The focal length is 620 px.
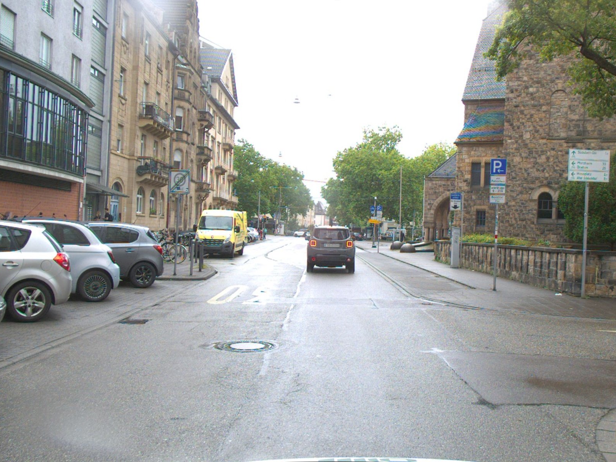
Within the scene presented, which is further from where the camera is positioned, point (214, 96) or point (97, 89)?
point (214, 96)

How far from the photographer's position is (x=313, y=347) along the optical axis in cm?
813

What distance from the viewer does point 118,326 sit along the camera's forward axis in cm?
1017

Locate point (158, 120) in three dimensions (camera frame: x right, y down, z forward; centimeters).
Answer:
(-1157, -813, 4851)

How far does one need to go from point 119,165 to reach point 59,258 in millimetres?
33064

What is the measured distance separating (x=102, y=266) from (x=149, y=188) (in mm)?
36251

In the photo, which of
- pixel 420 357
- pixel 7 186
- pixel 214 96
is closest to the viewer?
pixel 420 357

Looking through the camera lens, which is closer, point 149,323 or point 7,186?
point 149,323

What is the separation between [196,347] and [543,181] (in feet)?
96.7

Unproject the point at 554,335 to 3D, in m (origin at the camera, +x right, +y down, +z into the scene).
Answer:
(3.84, 1.56, 9.53)

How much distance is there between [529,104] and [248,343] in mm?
29897

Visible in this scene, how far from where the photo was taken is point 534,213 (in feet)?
111

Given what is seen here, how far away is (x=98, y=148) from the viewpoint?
1534 inches

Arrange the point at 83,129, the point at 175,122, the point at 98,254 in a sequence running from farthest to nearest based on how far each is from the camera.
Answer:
the point at 175,122
the point at 83,129
the point at 98,254

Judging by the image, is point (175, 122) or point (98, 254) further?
point (175, 122)

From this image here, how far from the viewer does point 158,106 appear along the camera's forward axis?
163ft

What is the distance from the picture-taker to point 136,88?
43.7m

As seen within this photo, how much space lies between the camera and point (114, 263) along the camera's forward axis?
12797mm

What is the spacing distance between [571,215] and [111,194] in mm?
25485

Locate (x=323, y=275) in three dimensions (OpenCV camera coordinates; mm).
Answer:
(544, 1490, 21708)

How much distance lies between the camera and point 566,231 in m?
32.0

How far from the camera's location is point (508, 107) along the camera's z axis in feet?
113

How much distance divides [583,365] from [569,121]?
28.8 m
